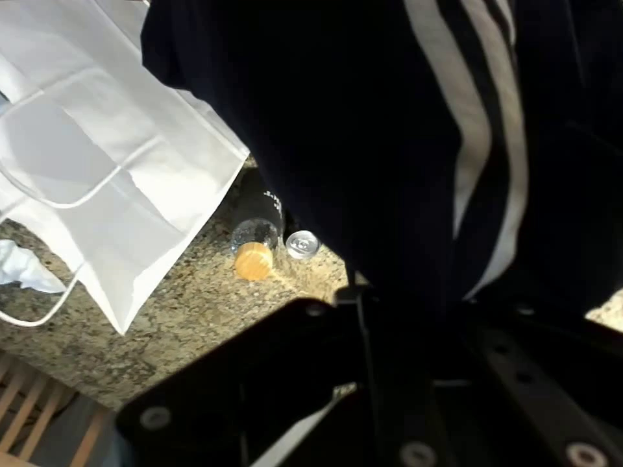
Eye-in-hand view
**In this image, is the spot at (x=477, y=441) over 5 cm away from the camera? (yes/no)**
Yes.

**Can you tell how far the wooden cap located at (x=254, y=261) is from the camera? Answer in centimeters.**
Approximately 74.1 cm.

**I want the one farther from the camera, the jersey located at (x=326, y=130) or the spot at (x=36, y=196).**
The spot at (x=36, y=196).

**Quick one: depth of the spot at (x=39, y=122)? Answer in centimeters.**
Approximately 38.9 cm.

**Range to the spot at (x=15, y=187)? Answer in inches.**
Approximately 15.1 in.

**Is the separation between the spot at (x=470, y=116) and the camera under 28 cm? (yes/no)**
Yes.

